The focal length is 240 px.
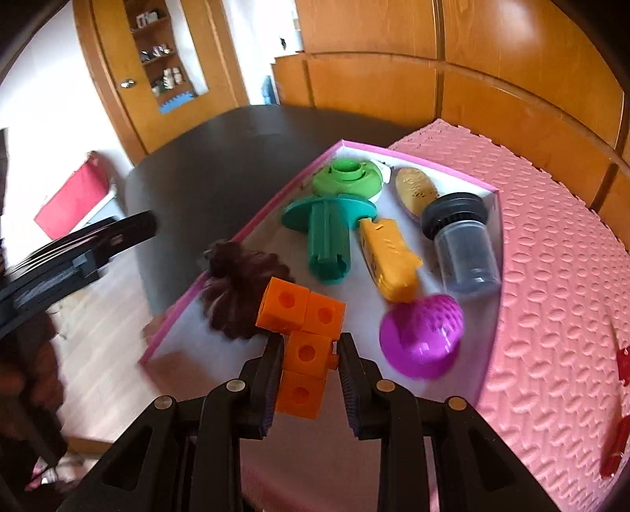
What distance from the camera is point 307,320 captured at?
0.112 metres

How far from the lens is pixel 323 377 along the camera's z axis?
0.345ft

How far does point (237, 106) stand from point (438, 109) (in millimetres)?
1775

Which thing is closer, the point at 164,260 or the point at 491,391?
the point at 491,391

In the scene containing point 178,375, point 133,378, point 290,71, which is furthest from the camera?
point 133,378

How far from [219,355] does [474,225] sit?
199 millimetres

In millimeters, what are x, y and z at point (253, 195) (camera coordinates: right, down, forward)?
(-76, -107, 309)

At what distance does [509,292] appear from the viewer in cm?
15.5

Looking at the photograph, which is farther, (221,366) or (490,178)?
(490,178)

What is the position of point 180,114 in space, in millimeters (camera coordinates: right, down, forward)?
(-932, -1153, 1273)

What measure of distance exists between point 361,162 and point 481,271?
142mm

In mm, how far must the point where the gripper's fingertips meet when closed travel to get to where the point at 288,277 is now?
44

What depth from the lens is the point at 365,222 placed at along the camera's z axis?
0.177m

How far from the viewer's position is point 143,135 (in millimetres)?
1155

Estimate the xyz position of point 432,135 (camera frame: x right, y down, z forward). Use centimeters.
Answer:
(20.5, -23.4, 31.9)

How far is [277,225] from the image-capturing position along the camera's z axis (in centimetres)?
21.0

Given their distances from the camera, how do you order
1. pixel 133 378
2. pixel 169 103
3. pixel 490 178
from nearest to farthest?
1. pixel 490 178
2. pixel 133 378
3. pixel 169 103

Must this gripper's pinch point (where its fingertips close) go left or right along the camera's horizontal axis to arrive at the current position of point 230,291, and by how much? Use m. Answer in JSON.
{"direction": "left", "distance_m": 0.048}

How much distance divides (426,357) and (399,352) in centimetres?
2.0

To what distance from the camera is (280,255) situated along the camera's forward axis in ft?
0.648

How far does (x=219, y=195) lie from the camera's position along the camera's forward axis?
1.079 ft

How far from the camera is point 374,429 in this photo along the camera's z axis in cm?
6.5

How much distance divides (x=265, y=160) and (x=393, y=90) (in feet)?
1.118

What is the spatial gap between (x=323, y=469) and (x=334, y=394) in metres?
0.049

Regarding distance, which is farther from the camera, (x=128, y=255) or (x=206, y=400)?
(x=128, y=255)

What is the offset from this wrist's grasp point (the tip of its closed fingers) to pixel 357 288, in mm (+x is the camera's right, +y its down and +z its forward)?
(33, -26, 44)

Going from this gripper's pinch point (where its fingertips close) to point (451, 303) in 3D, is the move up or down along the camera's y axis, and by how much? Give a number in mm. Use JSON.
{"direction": "up", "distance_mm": 21}
